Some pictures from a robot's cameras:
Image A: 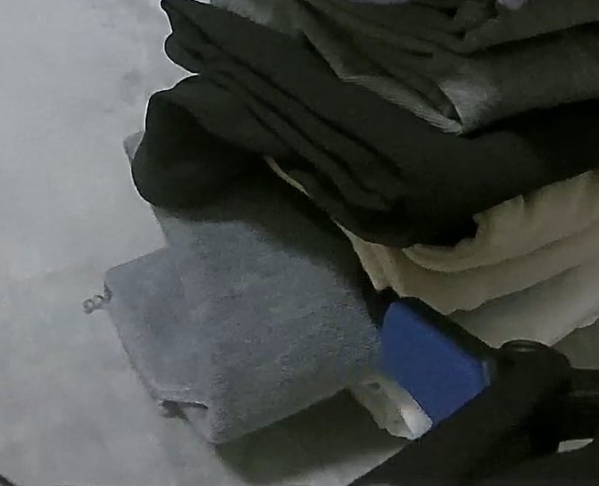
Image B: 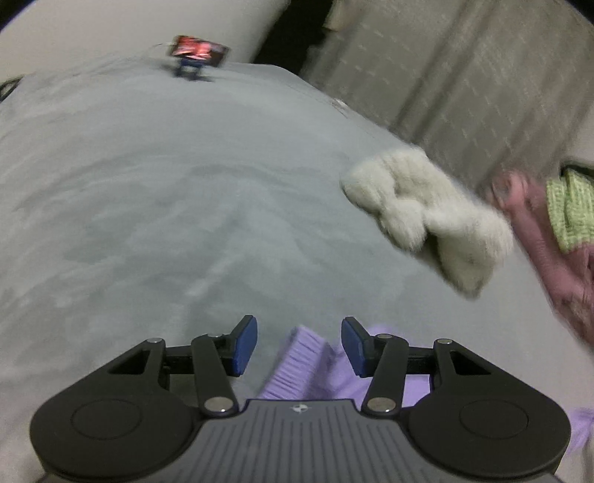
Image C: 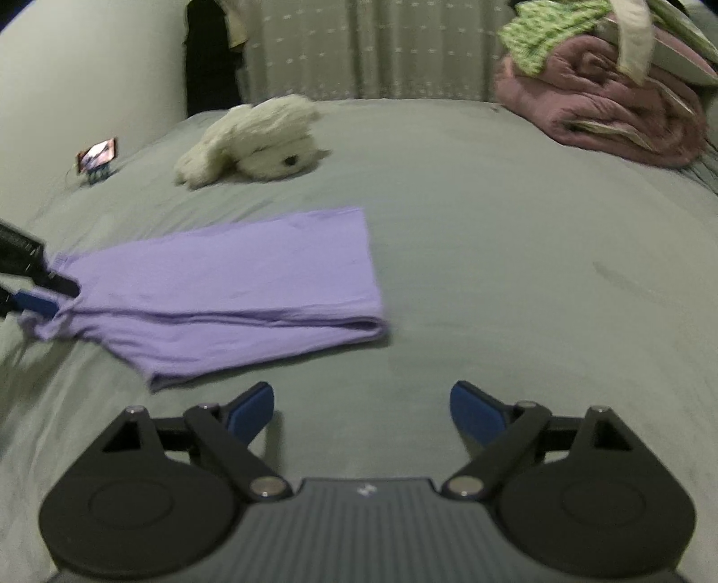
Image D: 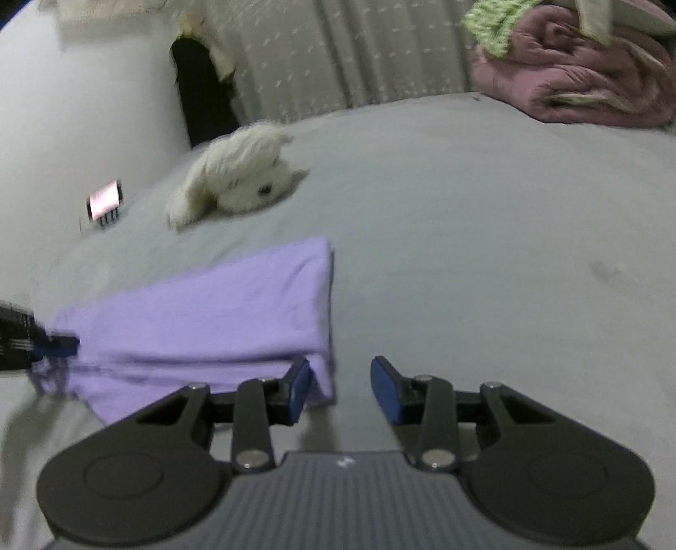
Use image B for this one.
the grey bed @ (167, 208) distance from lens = 21.3 centimeters.
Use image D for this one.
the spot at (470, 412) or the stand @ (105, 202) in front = The spot at (470, 412).
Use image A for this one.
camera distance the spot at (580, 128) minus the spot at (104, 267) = -12.6 centimeters.
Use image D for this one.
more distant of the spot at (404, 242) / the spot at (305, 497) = The spot at (404, 242).
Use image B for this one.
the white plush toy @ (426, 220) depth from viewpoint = 33.3 centimeters.
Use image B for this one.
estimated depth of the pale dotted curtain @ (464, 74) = 148.5 centimeters.
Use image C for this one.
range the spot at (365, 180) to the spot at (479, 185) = 14.5 centimeters.
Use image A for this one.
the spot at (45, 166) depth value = 38.8 centimeters.
